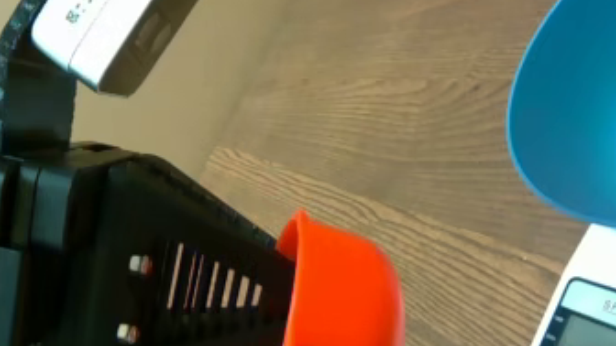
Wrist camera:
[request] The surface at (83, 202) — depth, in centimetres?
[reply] 13.9 cm or so.
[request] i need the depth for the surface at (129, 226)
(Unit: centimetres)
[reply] Estimated at 15.4 cm.
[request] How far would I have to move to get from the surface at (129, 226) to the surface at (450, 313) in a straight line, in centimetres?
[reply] It's about 30.9 cm.
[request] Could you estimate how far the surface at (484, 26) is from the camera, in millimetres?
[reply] Roughly 555 mm.
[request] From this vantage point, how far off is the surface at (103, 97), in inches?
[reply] Maybe 35.4 in.
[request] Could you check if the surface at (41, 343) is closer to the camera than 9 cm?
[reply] no
